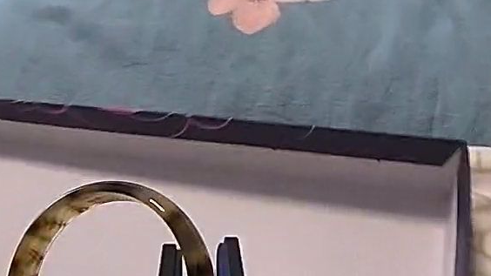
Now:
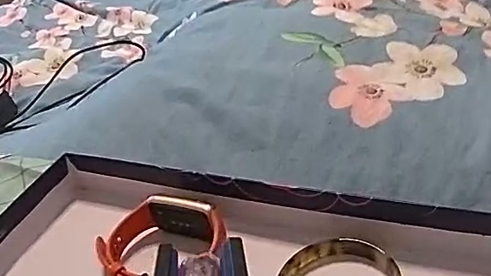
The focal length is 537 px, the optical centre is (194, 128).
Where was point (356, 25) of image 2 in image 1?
out of view
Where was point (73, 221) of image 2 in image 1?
out of view
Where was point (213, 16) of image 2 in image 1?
out of view
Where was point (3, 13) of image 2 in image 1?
out of view
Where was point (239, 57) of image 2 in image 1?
out of view
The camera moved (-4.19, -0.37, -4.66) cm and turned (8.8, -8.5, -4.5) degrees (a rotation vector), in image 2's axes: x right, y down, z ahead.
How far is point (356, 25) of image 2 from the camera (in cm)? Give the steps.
In image 1: out of view, so can't triangulate
Depth ~ 56.8 cm
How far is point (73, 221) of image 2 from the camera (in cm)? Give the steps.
In image 1: out of view, so can't triangulate
Depth ~ 34.1 cm
